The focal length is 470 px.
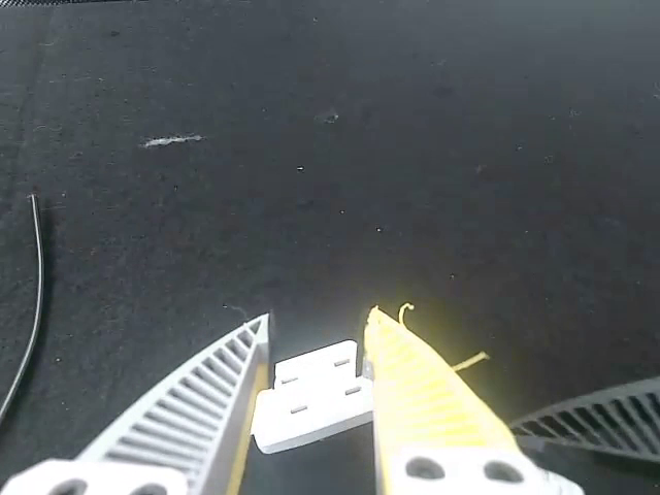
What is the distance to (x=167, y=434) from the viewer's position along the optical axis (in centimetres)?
8.1

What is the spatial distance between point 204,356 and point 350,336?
0.124 meters

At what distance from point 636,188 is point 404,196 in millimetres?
144

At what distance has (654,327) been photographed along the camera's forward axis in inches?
9.02

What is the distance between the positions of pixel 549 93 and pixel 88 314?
327 mm

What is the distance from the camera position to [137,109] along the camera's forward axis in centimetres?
30.0

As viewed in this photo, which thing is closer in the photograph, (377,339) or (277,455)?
(377,339)

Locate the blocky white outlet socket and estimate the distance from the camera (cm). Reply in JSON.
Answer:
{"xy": [310, 403], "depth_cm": 17.7}

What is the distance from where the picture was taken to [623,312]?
0.233m

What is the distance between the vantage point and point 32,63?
0.322m

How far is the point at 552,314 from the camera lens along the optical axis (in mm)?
230

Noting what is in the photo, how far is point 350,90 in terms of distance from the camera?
32.7 cm

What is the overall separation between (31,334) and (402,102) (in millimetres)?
256

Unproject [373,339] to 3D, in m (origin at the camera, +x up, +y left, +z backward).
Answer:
(-0.022, -0.012, -0.104)

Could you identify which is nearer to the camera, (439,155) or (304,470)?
(304,470)

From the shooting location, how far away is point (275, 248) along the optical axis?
0.799 feet

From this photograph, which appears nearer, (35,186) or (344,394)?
(344,394)

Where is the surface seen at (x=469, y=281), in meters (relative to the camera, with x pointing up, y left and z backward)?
(-0.021, -0.077, -0.239)
